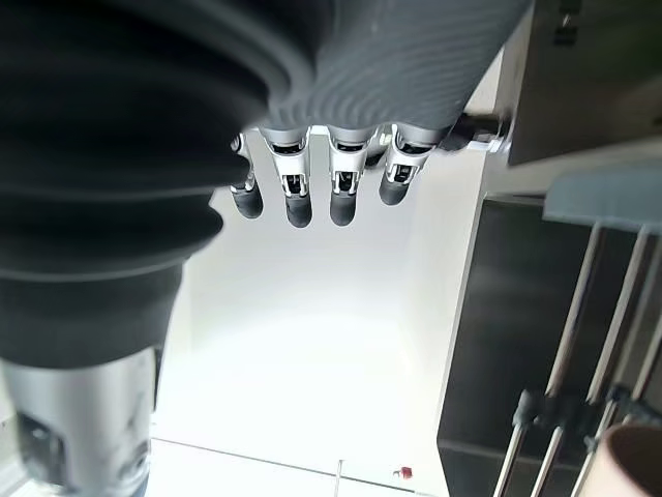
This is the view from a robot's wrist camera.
Tell me the distance from the viewpoint to the point at (x=358, y=85). Roughly is fine. From the viewpoint of this photo, the point at (x=358, y=85) is 7 centimeters away.
Quick one: depth of the point at (x=205, y=224)? Roughly is fine. Seen from the camera, the point at (x=205, y=224) lies at a depth of 6 centimeters.
If I'm looking through this camera, how far away is the point at (x=237, y=110)? Roughly is fine. From where the picture was taken, the point at (x=237, y=110) is about 6 centimeters away.
Estimate the distance between the camera and the point at (x=102, y=29). Roughly is fine. In camera coordinates, the point at (x=102, y=29) has a depth of 4 centimeters.
Can you tell how far the point at (x=461, y=97) is from the camera? Roughly is fine. In this image, the depth of the point at (x=461, y=97) is roughly 8 centimeters.
